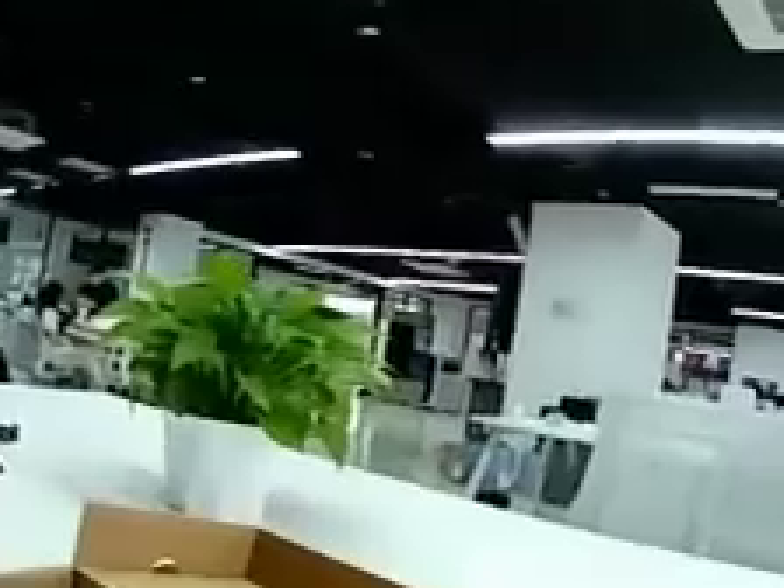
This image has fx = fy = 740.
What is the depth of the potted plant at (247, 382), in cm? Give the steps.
Actual size ≈ 26.7 cm
Opposite edges: (171, 411), (368, 339)
Size in the image = √((368 - 171)² + (411 - 339)²) = 210 px
Distance = focal length × actual size / size in the image = 740 × 26.7 / 210 = 94.1 cm
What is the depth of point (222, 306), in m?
0.868
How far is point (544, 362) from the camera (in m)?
5.207
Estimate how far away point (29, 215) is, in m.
5.215
